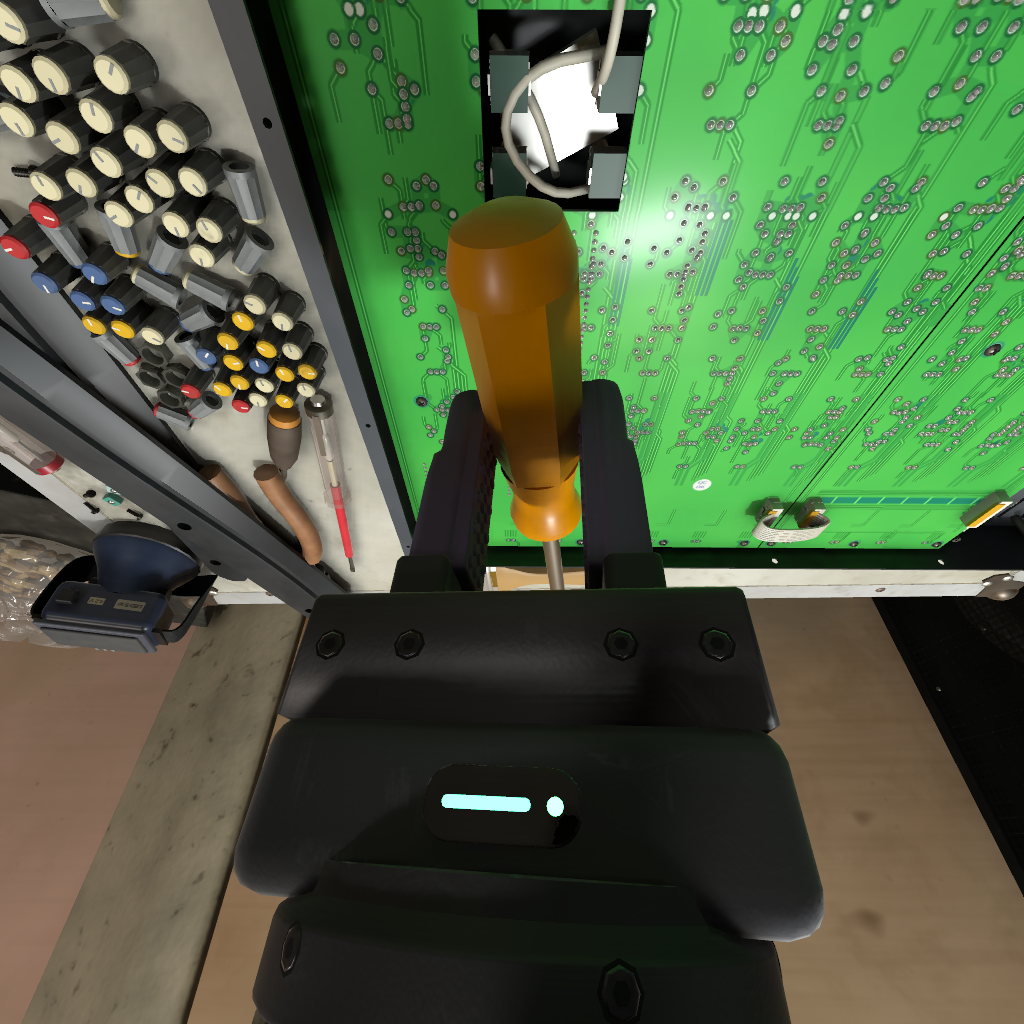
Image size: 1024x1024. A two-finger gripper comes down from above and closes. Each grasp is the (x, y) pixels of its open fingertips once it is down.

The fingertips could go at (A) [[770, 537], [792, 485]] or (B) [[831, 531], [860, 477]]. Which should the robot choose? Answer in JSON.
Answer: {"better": "A", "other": "misses"}

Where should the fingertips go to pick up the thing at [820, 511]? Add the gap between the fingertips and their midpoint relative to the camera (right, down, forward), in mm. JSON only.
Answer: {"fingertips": [[712, 517], [856, 512]], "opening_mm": 79, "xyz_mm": [153, 2, 258]}

